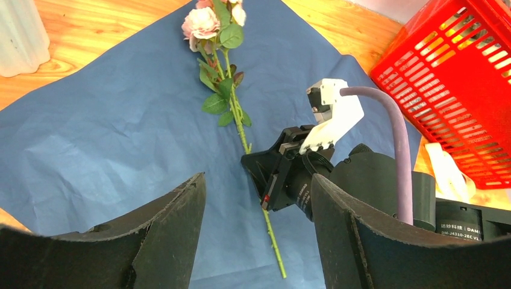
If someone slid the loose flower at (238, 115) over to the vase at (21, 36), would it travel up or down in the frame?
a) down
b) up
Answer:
b) up
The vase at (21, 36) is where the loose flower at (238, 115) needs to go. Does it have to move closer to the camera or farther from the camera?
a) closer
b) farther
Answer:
a) closer
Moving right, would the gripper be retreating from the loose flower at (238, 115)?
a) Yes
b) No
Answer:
a) Yes
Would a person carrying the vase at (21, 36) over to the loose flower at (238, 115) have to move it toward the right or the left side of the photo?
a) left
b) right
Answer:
b) right
